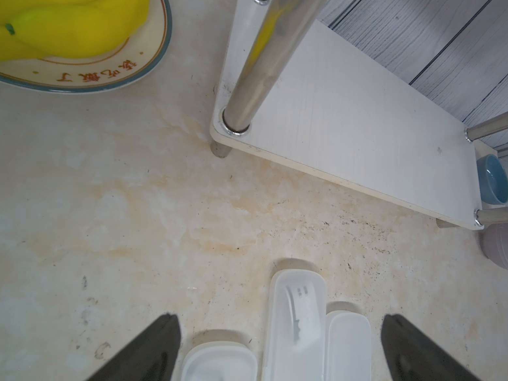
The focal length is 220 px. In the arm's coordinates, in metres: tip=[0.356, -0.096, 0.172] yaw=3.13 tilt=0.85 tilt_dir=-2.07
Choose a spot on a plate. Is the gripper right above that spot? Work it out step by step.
Plate: pixel (106, 72)
Going straight down, the gripper lands at: (203, 284)
Offset right in the picture ≈ -0.108 m
Offset up in the picture ≈ 0.188 m
Picture right, in the arm's axes = (cos(yaw), sin(yaw)) = (cos(3.13), sin(3.13)) = (-1.000, 0.012)
Picture up, in the arm's axes = (-sin(yaw), cos(yaw)) = (-0.012, -1.000)
Move = offset right · picture right + offset up · picture up = -0.108 · (-1.000, 0.012) + 0.188 · (-0.012, -1.000) = (0.106, -0.189) m
Target = tip + move = (0.356, -0.096) + (0.106, -0.189) = (0.462, -0.285) m
Distance to move = √(0.106² + (-0.189)²) = 0.217 m
Lined up (within 0.02 m)? 0.217 ≥ 0.02, so no
